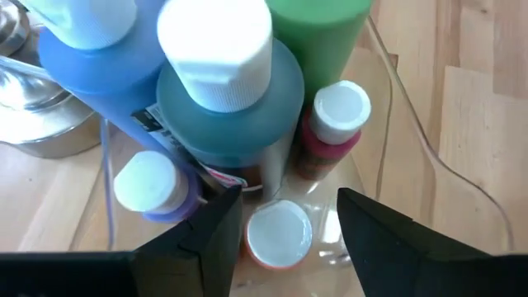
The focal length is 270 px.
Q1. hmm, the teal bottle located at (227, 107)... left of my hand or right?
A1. Left

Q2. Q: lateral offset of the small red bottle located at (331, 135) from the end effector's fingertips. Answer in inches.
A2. Right by 0.9 in

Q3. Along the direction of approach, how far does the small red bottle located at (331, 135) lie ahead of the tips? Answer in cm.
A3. Around 3.0 cm

